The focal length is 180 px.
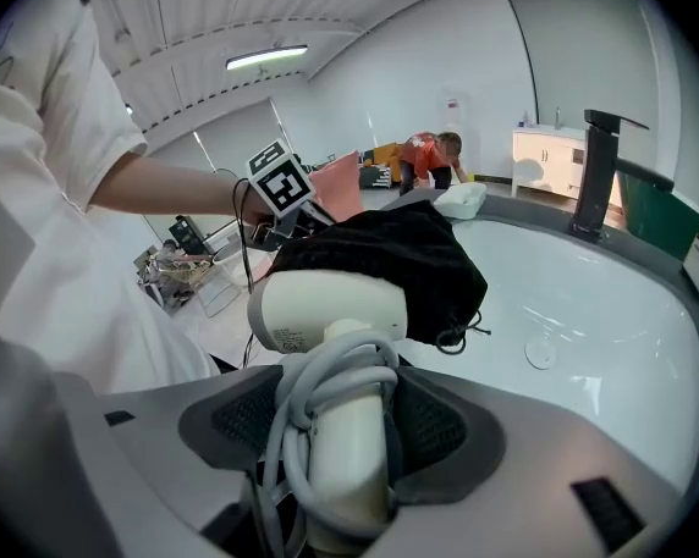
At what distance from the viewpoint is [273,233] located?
0.261 meters

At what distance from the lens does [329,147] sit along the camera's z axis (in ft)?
13.095

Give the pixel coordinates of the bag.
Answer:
[397,259]

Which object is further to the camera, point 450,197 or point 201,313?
point 201,313

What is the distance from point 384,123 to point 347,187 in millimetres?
2784

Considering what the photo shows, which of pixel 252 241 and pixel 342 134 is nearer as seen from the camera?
pixel 252 241

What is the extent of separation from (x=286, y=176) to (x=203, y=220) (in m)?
4.290

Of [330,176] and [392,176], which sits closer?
[330,176]

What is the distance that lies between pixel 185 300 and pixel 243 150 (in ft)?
10.869

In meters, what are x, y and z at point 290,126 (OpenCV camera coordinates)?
(-1.299, -3.470, 3.377)

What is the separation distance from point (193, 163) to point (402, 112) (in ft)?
13.708

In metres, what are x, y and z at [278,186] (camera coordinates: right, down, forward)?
(-0.087, -0.114, 0.204)

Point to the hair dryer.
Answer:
[337,319]

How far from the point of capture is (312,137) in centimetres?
369.9

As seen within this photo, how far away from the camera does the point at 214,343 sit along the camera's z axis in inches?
60.72

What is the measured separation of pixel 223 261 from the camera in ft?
5.510

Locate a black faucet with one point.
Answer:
[593,173]

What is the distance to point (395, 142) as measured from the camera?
2890 millimetres

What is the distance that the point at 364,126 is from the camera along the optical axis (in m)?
3.070

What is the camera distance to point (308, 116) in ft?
11.224
